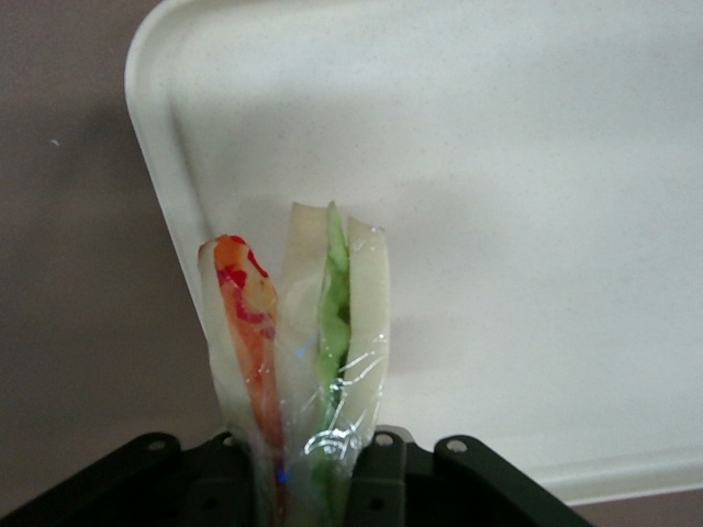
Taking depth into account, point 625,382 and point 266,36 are 23.1 centimeters apart.
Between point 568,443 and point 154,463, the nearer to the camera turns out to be point 154,463.
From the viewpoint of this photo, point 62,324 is 19.1 centimeters away.
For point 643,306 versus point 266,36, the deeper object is point 643,306.
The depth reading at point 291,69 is 15.0 centimeters.
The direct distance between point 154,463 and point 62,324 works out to 13.2 centimeters.
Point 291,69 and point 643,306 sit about 18.8 centimeters from each other.
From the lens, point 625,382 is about 21.8 centimeters away.
